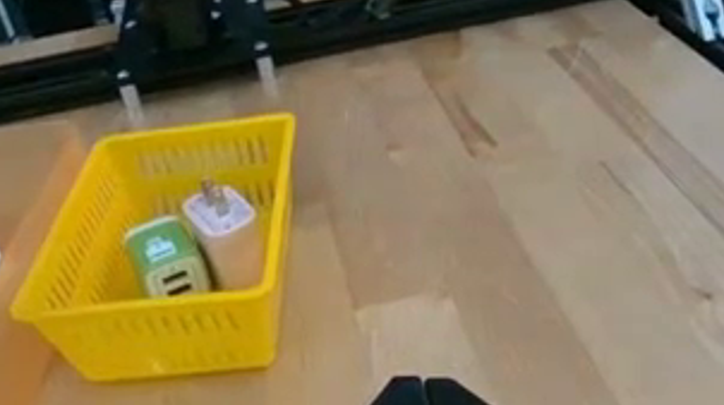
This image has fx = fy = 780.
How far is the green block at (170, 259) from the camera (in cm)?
37.3
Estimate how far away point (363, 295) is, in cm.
38.4
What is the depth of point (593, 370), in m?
0.326
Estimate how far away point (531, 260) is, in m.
0.388
